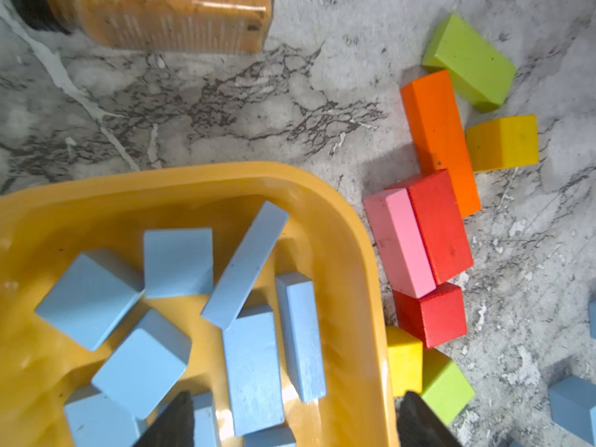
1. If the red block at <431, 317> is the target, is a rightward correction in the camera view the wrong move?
no
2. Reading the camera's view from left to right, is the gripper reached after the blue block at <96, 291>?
yes
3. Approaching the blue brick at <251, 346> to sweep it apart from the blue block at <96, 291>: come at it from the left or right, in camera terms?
left
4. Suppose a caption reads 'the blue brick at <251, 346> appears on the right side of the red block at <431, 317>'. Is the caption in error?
yes
